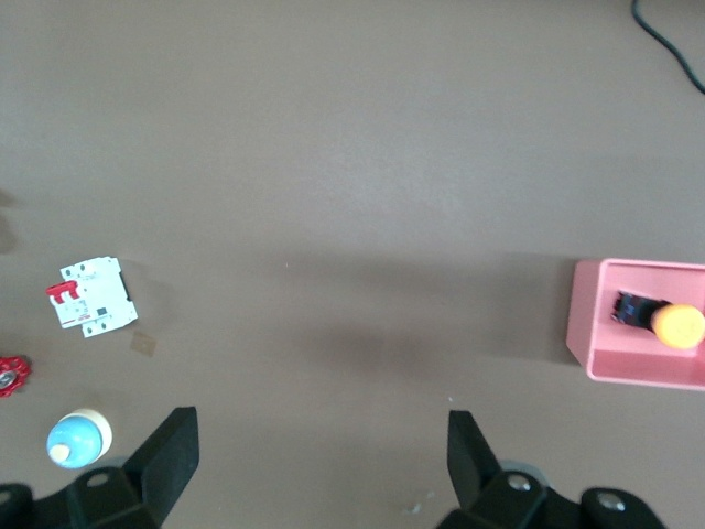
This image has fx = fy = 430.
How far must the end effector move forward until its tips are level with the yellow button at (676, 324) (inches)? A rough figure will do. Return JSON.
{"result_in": 7}

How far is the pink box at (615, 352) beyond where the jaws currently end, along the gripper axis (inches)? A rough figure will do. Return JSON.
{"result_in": 10}

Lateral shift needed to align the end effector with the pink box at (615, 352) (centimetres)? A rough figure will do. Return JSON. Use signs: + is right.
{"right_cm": 28}

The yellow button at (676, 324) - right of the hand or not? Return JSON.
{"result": true}

